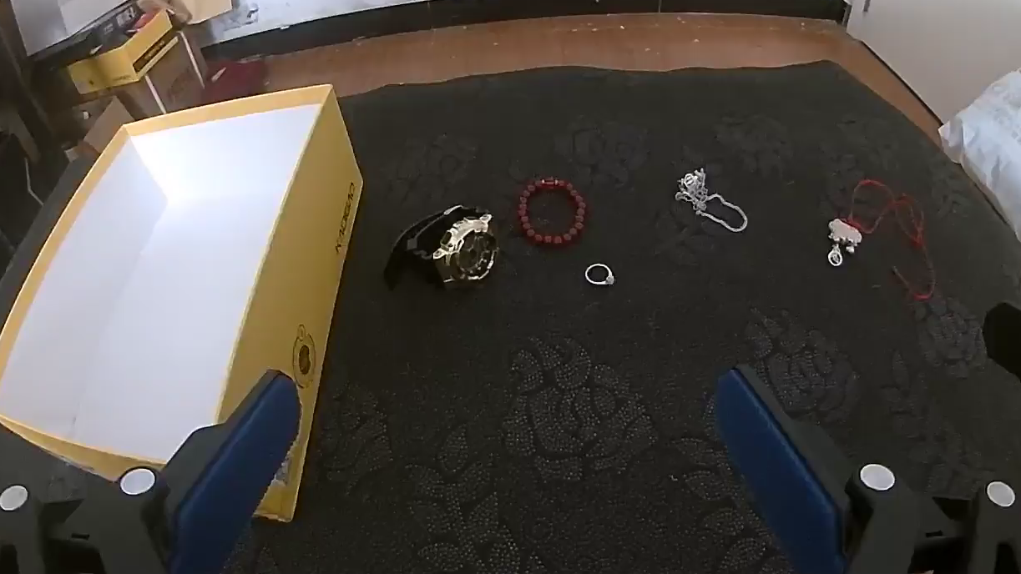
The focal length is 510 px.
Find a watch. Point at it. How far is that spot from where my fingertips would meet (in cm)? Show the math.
Where the fingertips would meet: at (501, 358), depth ≈ 13.1 cm
Watch: at (451, 244), depth ≈ 35.1 cm
Forward = object depth - fingertip depth = 35.1 - 13.1 = 22.0 cm
Right of the fingertips ≈ -3.5 cm
Down from the fingertips ≈ -2.1 cm
Total distance = √(forward² + right² + down²) = √(22.0² + (-3.5)² + (-2.1)²) = 22.4 cm
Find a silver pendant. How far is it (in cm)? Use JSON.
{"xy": [845, 237], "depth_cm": 37.0}
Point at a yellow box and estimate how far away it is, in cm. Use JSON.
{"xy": [191, 267], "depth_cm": 40.6}
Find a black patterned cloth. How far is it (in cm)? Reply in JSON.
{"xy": [525, 504], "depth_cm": 26.7}
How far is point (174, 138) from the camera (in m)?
0.412
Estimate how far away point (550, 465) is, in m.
0.282
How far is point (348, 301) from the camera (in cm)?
37.5
